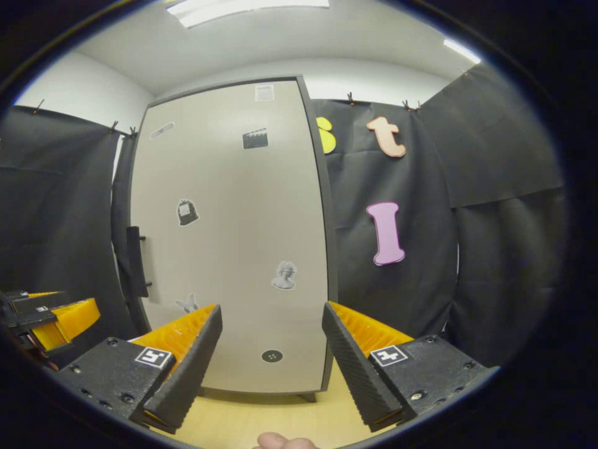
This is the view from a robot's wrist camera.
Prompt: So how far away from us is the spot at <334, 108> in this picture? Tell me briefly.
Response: The distance between the lens and the spot at <334, 108> is 0.72 metres.

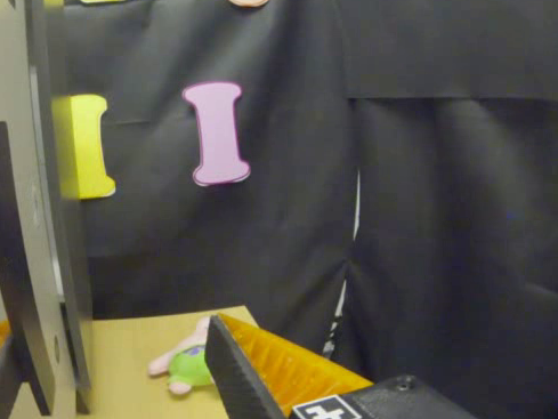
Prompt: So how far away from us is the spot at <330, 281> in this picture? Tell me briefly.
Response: The distance between the lens and the spot at <330, 281> is 1.02 metres.

